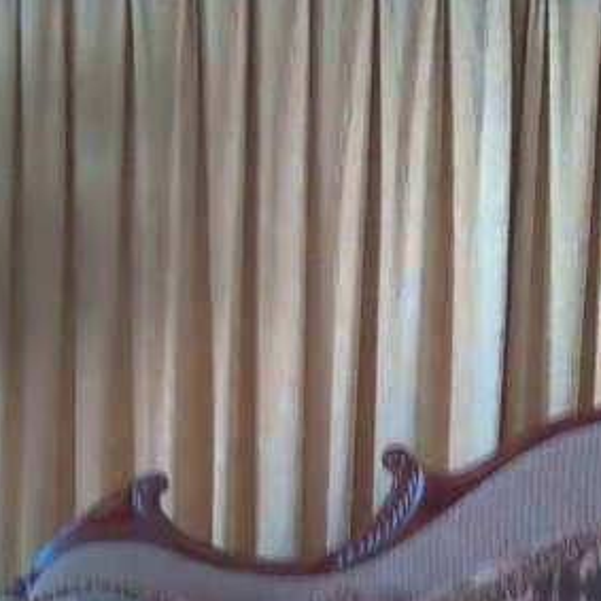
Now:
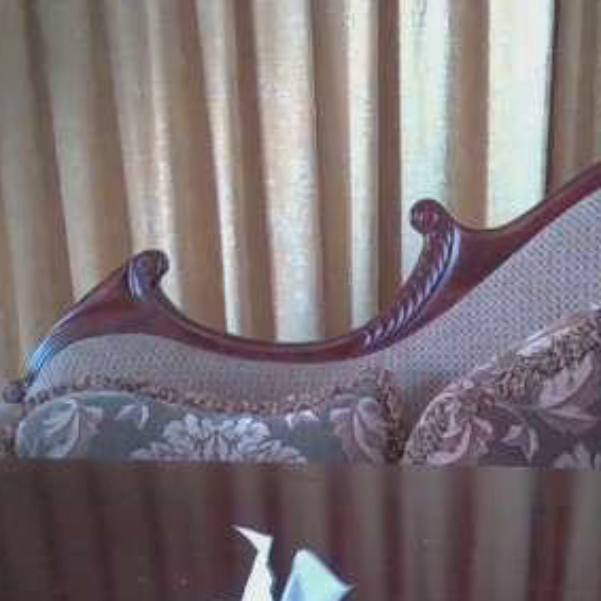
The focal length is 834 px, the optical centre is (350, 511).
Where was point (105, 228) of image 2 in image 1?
[110, 449]
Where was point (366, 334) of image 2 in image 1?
[339, 557]
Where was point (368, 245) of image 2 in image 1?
[344, 476]
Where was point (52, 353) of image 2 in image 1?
[54, 556]
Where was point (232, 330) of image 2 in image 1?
[219, 546]
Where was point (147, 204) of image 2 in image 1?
[151, 430]
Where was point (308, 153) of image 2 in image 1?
[296, 396]
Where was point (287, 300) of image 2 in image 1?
[270, 521]
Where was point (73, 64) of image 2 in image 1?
[100, 312]
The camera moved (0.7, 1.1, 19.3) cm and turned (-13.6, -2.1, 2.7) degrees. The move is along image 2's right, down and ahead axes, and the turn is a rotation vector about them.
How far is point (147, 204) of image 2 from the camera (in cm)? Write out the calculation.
Match in image 1: (151, 430)
Lens distortion: small
With the camera's turn undone = (151, 430) rotated by (13.6, 2.1, -2.7) degrees = (165, 233)
Shift in y = 233 - 204 = 29 px
Pixels from centre = 233 - 511 = -278 px
Depth = (focal length * move down - pixels from centre * move ahead) / shift = (834 * 1.1 - (-278) * 19.3) / 29 = (917.4 - (-5365.4)) / 29 = 6282.8 / 29 = 216.6 cm
